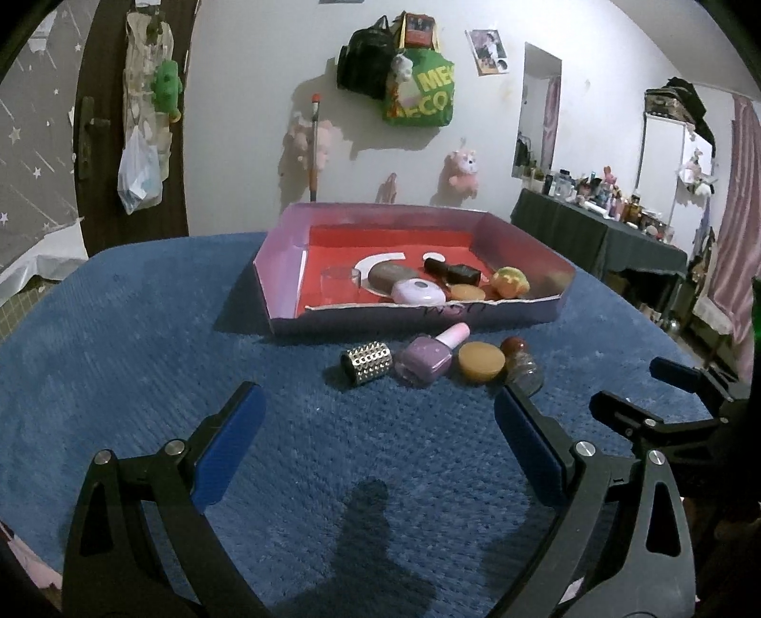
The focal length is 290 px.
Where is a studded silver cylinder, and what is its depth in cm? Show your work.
Position in the image: (367, 362)
Edges: (360, 345), (373, 379)
Size in pixels = sqrt((373 - 360)**2 + (379 - 345)**2) = 36 px
Real size ~ 2.6 cm
Depth = focal length * real size / size in pixels = 290 * 2.6 / 36 = 20.9 cm
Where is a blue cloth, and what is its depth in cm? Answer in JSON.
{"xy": [143, 333], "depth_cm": 21.9}
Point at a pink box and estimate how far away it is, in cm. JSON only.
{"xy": [519, 316], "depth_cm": 27.4}
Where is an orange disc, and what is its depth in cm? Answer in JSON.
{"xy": [482, 362], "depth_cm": 20.9}
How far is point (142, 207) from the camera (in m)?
0.727
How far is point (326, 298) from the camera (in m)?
0.298
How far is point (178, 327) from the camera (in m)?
0.235
